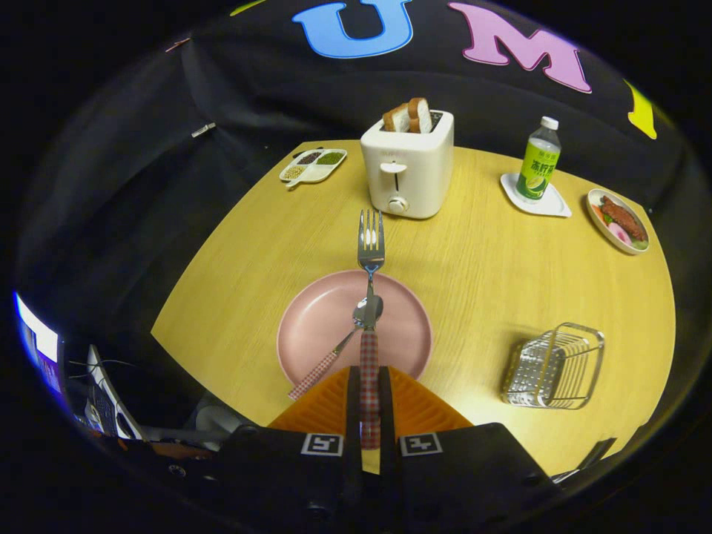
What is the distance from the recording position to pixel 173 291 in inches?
17.39

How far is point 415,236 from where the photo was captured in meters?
0.391

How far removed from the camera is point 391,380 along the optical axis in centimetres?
11.9

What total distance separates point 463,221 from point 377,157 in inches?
7.74

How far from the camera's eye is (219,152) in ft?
2.514

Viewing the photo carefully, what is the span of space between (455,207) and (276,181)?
1.560 feet

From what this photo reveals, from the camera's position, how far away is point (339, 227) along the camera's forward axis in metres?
0.439

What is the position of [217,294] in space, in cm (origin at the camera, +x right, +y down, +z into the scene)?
(-26.2, 5.5, 40.4)

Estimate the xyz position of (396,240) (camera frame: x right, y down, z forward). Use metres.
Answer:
(0.066, -0.050, 0.393)

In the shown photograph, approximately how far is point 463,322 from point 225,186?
3.264ft

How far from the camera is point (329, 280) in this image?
1.129ft

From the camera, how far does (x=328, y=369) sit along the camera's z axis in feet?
0.932

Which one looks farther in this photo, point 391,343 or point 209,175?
point 209,175

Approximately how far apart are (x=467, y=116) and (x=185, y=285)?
84.7cm

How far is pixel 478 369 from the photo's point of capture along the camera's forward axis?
0.244 metres

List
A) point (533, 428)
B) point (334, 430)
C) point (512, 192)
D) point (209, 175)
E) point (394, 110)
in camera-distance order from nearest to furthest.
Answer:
point (334, 430) < point (533, 428) < point (394, 110) < point (512, 192) < point (209, 175)

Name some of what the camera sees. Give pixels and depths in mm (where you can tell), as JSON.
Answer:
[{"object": "round pink matt plate", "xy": [314, 326], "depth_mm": 318}, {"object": "long polished-metal fork", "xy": [371, 245]}, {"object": "pale wooden table", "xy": [485, 275], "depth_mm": 320}, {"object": "shiny metal spoon", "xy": [360, 314]}]

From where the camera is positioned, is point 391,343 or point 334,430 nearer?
point 334,430
